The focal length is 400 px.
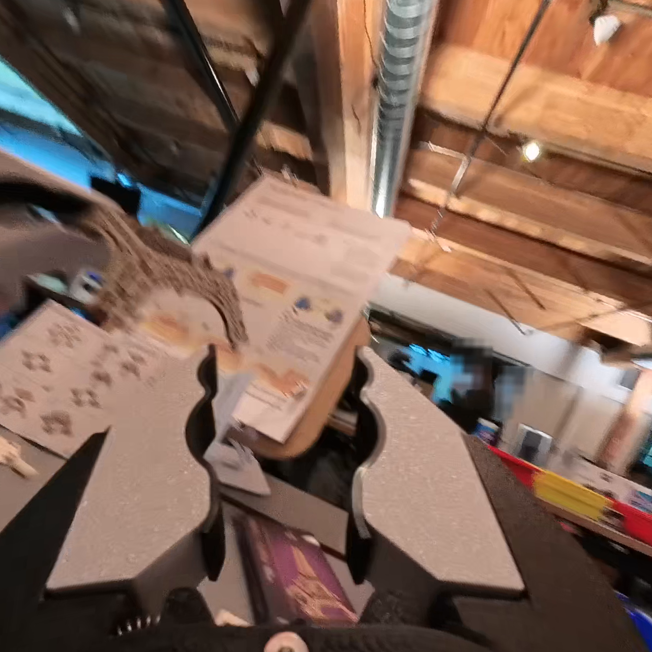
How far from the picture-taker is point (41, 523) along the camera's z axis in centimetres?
6.1

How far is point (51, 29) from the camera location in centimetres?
501.5

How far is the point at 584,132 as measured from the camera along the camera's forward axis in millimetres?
3188

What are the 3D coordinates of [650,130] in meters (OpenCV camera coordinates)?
(2.140, -1.254, 3.153)

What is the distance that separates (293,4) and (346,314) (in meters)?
0.82

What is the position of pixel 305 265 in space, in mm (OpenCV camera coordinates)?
(-37, -82, 609)

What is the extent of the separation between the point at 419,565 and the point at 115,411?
44.9cm

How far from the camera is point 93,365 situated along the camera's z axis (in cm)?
46.0

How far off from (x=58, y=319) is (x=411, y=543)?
560 millimetres

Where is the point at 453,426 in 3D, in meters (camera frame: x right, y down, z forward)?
(0.029, 0.025, 0.095)

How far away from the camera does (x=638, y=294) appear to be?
5.30 meters

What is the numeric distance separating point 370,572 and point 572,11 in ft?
11.89

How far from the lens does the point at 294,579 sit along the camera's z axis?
322 millimetres

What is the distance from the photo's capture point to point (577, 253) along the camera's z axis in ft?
17.93

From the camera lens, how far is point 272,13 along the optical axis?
3.54 m

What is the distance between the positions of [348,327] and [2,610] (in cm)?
49.6

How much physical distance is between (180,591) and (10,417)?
48.4cm

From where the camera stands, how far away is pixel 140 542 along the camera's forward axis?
59 millimetres
